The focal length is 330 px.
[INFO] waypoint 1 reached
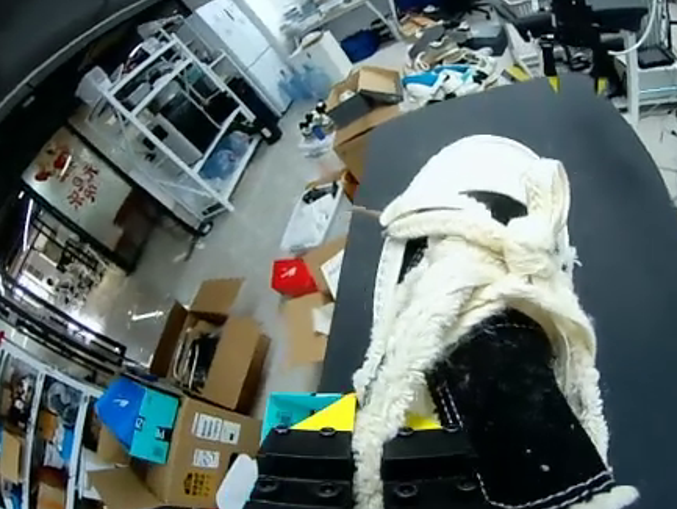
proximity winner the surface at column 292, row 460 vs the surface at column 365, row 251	The surface at column 292, row 460.
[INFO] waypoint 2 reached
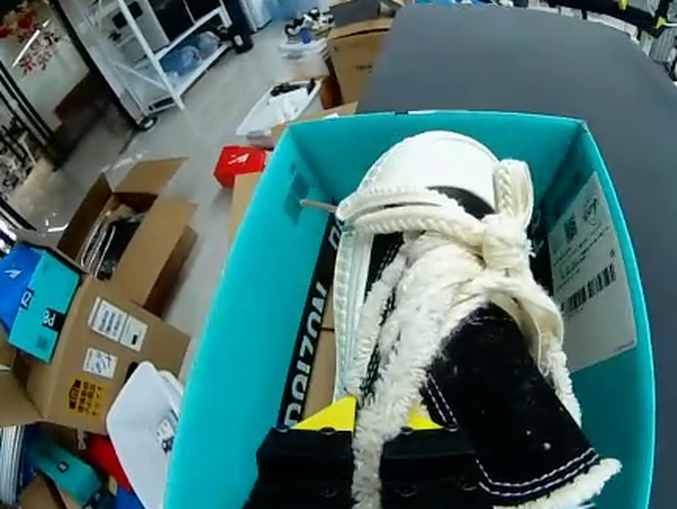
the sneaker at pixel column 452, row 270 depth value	11 cm.
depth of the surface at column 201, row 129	216 cm.
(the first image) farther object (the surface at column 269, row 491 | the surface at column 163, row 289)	The surface at column 163, row 289.
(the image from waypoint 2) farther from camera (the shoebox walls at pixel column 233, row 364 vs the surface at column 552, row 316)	The shoebox walls at pixel column 233, row 364.
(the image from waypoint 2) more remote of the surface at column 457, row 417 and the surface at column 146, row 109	The surface at column 146, row 109.
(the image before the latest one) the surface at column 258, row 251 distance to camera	244 cm.
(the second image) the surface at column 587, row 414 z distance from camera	12 cm.
